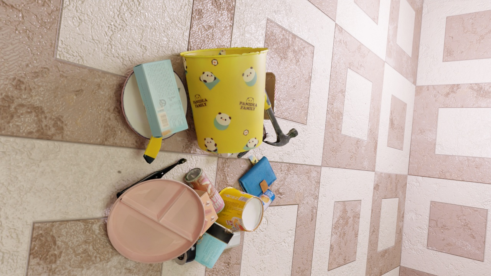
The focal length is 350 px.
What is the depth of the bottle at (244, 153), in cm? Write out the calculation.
Edges: (221, 156), (264, 126)
True size across the view ≈ 17.1 cm
Size in pixels = √((264 - 221)² + (156 - 126)²) = 52 px
Depth = focal length · true size / size in pixels = 350 · 17.1 / 52 = 115.1 cm
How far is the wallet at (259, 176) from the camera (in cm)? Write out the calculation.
Edges: (243, 191), (270, 165)
True size across the view ≈ 12.8 cm
Size in pixels = √((270 - 243)² + (191 - 165)²) = 37 px
Depth = focal length · true size / size in pixels = 350 · 12.8 / 37 = 121.1 cm
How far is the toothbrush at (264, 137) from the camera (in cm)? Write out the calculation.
Edges: (238, 158), (268, 134)
True size across the view ≈ 13.1 cm
Size in pixels = √((268 - 238)² + (158 - 134)²) = 38 px
Depth = focal length · true size / size in pixels = 350 · 13.1 / 38 = 120.7 cm
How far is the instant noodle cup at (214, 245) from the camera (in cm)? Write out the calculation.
Edges: (223, 226), (199, 263)
True size across the view ≈ 12.7 cm
Size in pixels = √((223 - 199)² + (263 - 226)²) = 44 px
Depth = focal length · true size / size in pixels = 350 · 12.7 / 44 = 101.0 cm
